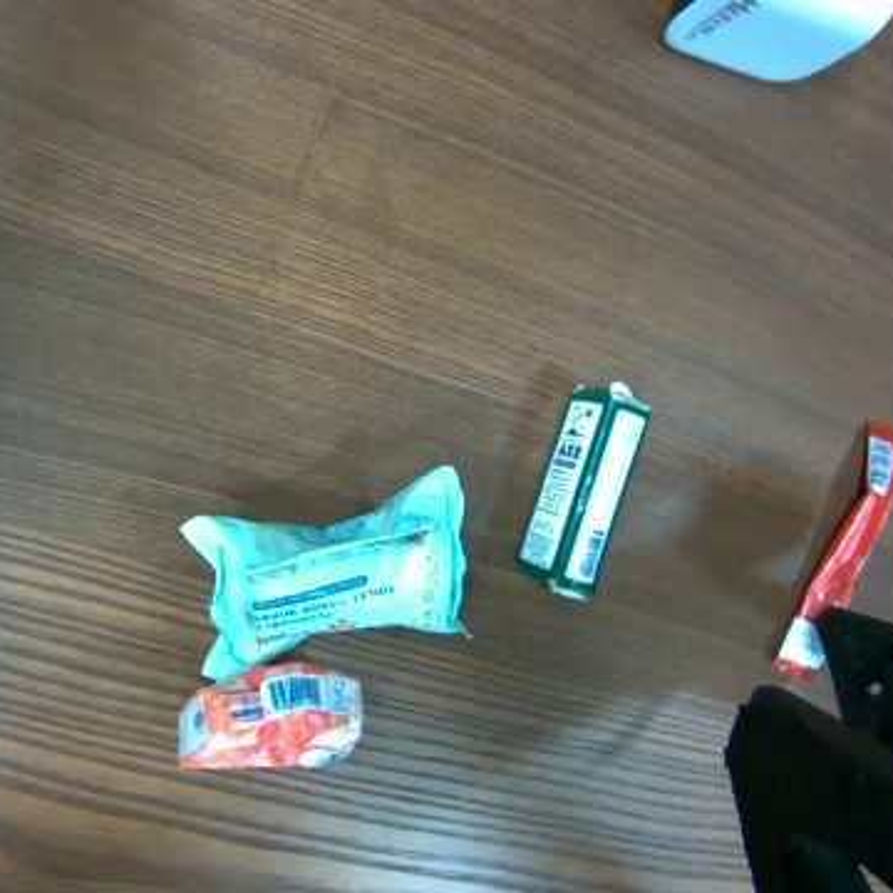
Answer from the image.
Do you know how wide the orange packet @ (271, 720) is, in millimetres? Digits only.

41

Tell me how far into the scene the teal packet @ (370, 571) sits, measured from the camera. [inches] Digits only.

13.3

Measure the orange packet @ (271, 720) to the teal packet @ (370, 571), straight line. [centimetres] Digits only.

7.3

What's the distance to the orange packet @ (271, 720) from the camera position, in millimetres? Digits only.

329

